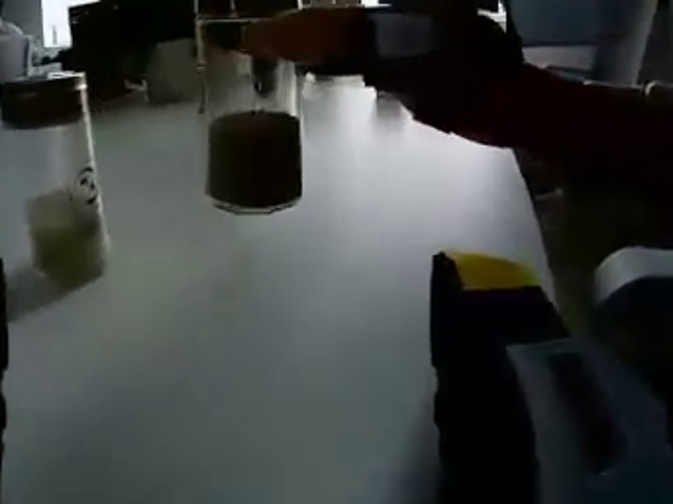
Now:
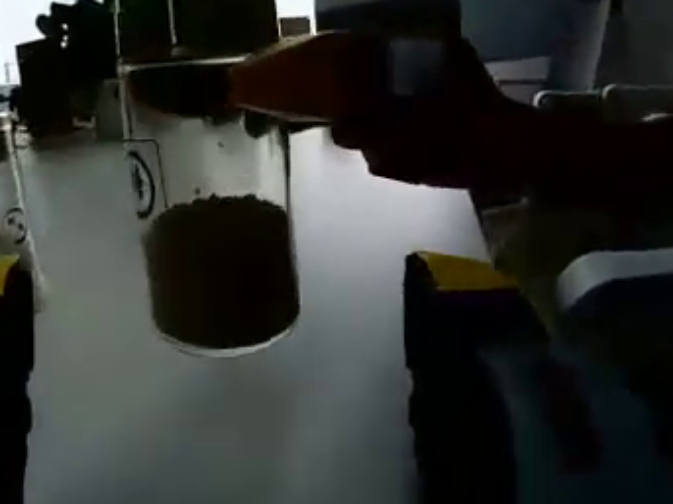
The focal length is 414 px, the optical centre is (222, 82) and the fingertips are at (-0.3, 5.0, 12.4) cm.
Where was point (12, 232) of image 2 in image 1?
[84, 192]
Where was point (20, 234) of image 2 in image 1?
[92, 194]
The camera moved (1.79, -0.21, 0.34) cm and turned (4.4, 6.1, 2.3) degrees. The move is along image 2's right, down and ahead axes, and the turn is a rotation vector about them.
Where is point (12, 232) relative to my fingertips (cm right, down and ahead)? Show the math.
Same point in image 1: (84, 192)
Lens distortion: too large to triangulate
Depth ≈ 19.9 cm
Right of the camera ≈ -11.7 cm
Down from the camera ≈ 8.4 cm
From the fingertips = (right, down, depth) - fingertips = (-11.7, 8.4, 19.9) - (-0.3, 5.0, 12.4) = (-11.4, 3.4, 7.5) cm
Would closing now pinch that exact spot? no
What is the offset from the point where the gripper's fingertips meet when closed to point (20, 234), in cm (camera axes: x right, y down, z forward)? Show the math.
Same point in image 1: (92, 194)
Lens distortion: too large to triangulate
Depth ≈ 20.4 cm
Right of the camera ≈ -11.5 cm
Down from the camera ≈ 8.7 cm
From the fingertips = (right, down, depth) - fingertips = (-11.5, 8.7, 20.4) - (-0.3, 5.0, 12.4) = (-11.2, 3.7, 8.0) cm
Would closing now pinch that exact spot? no
